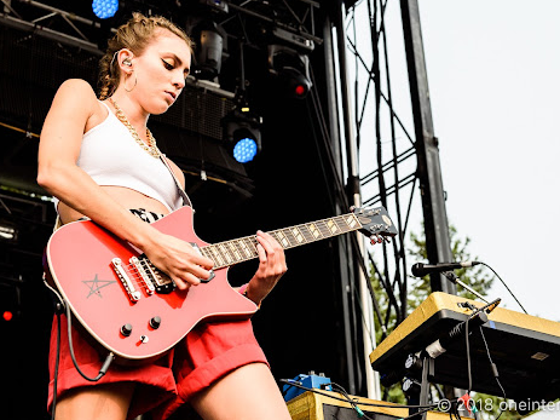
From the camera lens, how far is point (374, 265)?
552 centimetres

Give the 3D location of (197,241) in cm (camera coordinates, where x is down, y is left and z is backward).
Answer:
(9, 23, -207)

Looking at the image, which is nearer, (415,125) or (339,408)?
(339,408)

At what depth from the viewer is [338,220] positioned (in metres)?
2.64

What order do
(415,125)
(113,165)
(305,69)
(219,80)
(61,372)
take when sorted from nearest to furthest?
(61,372)
(113,165)
(415,125)
(305,69)
(219,80)

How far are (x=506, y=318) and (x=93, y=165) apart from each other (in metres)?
1.33

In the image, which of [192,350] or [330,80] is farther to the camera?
[330,80]

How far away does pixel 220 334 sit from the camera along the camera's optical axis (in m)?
1.87

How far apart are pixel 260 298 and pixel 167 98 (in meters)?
0.67

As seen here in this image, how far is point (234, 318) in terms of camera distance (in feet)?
6.35

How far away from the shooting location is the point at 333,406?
2.36 meters

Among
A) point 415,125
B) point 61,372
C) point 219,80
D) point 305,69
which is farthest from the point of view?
point 219,80

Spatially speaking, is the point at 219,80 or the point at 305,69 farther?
the point at 219,80

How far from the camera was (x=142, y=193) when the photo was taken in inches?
82.1

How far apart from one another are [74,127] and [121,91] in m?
0.37

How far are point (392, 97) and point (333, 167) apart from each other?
2.59 feet

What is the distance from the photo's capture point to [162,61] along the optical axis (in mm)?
2245

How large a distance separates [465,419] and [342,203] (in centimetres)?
374

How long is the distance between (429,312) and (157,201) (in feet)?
2.87

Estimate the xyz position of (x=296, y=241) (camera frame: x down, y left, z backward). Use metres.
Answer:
(0.10, -0.05, -2.37)

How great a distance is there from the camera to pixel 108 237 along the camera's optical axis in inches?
73.3

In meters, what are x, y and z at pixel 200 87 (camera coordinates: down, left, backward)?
(-1.20, 0.79, -7.29)

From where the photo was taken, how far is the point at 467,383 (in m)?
2.53
